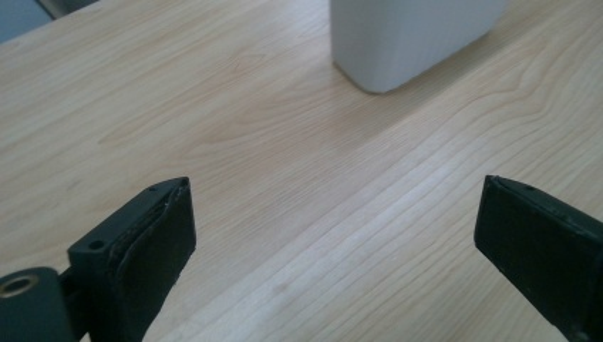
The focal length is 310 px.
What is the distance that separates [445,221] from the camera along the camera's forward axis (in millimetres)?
202

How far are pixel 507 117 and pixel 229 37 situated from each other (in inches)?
9.75

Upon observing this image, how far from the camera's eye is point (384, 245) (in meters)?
0.198

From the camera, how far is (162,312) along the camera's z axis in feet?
0.620

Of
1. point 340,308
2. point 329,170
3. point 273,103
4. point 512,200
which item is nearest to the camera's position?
point 512,200

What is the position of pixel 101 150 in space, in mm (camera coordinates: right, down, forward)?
(-161, -17, 246)

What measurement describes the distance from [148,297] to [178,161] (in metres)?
0.181

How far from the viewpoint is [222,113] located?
0.254 m

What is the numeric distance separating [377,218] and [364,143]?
0.192 feet

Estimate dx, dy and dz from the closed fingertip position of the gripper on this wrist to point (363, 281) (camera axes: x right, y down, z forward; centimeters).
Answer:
(2.8, 6.0, 7.6)

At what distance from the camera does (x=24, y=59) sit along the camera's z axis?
0.300 metres

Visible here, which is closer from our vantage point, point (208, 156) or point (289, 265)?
point (289, 265)

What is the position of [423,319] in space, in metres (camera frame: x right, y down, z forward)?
(0.070, 0.086, 0.177)

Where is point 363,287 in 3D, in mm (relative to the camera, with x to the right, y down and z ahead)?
(37, 70, 187)

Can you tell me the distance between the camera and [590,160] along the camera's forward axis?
0.698ft

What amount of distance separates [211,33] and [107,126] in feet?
0.420

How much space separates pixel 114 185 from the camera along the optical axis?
231 millimetres

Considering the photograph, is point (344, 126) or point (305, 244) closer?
point (305, 244)

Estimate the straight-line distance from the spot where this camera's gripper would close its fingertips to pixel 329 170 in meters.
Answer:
0.111

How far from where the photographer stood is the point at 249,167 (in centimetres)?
23.0

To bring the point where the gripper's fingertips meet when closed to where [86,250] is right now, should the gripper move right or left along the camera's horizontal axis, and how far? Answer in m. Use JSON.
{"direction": "left", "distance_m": 0.049}

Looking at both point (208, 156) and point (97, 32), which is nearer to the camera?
point (208, 156)

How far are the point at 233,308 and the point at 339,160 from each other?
0.397 ft

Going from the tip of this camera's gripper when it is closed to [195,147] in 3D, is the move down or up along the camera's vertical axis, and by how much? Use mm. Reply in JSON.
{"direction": "up", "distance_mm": 26}

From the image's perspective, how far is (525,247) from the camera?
0.076 m

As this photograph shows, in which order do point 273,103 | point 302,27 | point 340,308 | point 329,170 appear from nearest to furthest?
point 340,308
point 329,170
point 273,103
point 302,27
